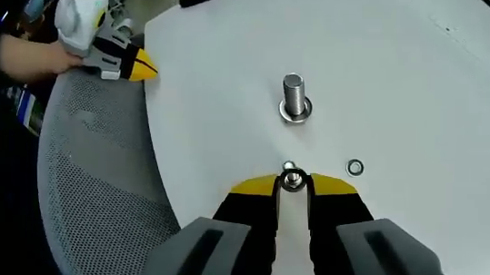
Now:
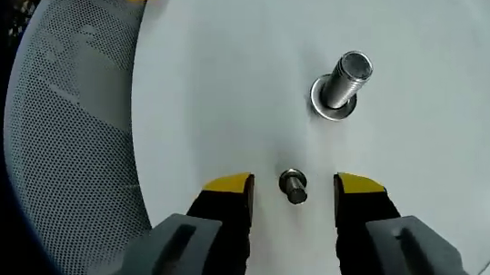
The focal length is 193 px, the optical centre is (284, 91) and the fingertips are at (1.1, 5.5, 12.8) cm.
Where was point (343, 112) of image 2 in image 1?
[305, 114]
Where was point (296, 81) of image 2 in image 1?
[268, 104]
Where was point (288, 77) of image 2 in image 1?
[263, 104]
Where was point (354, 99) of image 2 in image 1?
[308, 101]
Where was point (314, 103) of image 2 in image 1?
[283, 115]
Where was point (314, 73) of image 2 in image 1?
[280, 96]
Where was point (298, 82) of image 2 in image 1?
[270, 104]
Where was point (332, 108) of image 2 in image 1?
[297, 115]
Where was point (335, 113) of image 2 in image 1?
[301, 117]
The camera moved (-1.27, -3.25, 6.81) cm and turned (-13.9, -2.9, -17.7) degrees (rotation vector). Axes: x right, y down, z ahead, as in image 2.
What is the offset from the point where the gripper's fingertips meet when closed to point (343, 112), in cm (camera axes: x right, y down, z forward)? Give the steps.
Match in image 1: (305, 114)
Lens distortion: small
Corrected for the turn = (305, 114) rotated by (13.9, 2.9, 17.7) degrees = (314, 75)
Shift in y = 75 − 112 = -37 px
Pixels from centre = 75 − 91 = -16 px
Depth = (focal length × move down − pixels from centre × move ahead) ÷ shift = (193 × (-3.25) − (-16) × 6.81) ÷ (-37) = (-627.25 − (-108.96)) ÷ (-37) = -518.29 ÷ (-37) = 14.0 cm
Right of the camera = (x − centre x) × depth ÷ focal length = (343 − 284) × 14.0 ÷ 193 = 4.3 cm
Down from the camera = (y − centre y) × depth ÷ focal length = (112 − 91) × 14.0 ÷ 193 = 1.5 cm
Offset = (right, down, depth) − fingertips = (4.3, 1.5, 14.0) − (1.1, 5.5, 12.8) = (3.2, -4.0, 1.2) cm
Between the fingers? no
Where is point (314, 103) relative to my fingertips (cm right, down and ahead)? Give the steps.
Match in image 1: (283, 115)
Lens distortion: small
Corrected for the turn = (283, 115) rotated by (13.9, 2.9, 17.7) degrees = (293, 69)
Shift in y = 69 − 103 = -34 px
Pixels from centre = 69 − 91 = -22 px
Depth = (focal length × move down − pixels from centre × move ahead) ÷ shift = (193 × (-3.25) − (-22) × 6.81) ÷ (-34) = (-627.25 − (-149.82)) ÷ (-34) = -477.43 ÷ (-34) = 14.0 cm
Right of the camera = (x − centre x) × depth ÷ focal length = (314 − 284) × 14.0 ÷ 193 = 2.2 cm
Down from the camera = (y − centre y) × depth ÷ focal length = (103 − 91) × 14.0 ÷ 193 = 0.9 cm
Offset = (right, down, depth) − fingertips = (2.2, 0.9, 14.0) − (1.1, 5.5, 12.8) = (1.1, -4.6, 1.2) cm
Between the fingers? no
